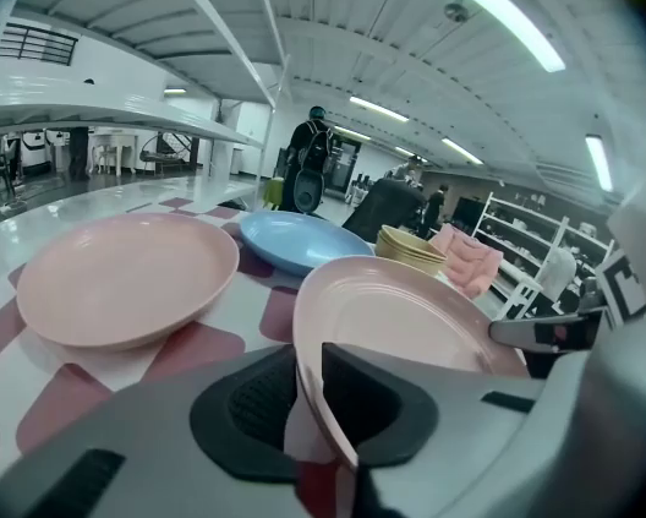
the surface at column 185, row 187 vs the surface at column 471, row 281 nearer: The surface at column 185, row 187.
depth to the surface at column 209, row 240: 23.0 centimeters.
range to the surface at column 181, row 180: 114.2 centimeters.
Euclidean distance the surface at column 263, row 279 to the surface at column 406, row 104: 457.6 centimeters.
